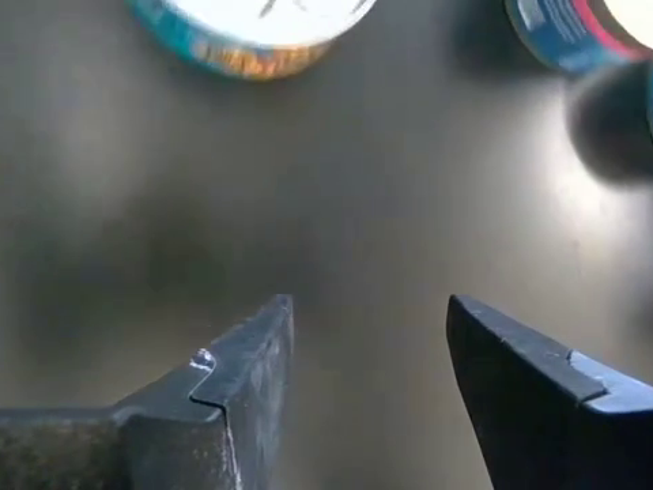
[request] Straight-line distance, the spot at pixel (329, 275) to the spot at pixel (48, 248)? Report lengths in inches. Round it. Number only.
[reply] 4
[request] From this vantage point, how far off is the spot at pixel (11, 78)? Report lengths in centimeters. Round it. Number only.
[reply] 13
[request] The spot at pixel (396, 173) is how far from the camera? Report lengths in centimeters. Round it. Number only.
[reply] 17
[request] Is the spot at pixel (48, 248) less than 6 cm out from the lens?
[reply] no
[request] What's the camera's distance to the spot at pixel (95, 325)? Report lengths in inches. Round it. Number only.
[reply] 5
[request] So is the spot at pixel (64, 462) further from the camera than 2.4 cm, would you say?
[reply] yes
